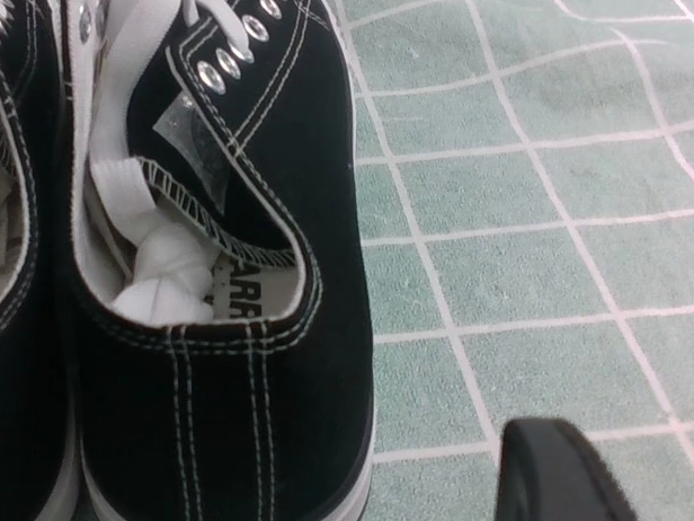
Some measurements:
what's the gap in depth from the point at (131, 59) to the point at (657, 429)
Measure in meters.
0.06
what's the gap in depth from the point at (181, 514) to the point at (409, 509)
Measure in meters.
0.05
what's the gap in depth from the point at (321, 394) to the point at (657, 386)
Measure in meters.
0.08
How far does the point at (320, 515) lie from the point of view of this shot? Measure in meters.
0.21
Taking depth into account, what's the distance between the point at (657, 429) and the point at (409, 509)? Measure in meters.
0.07
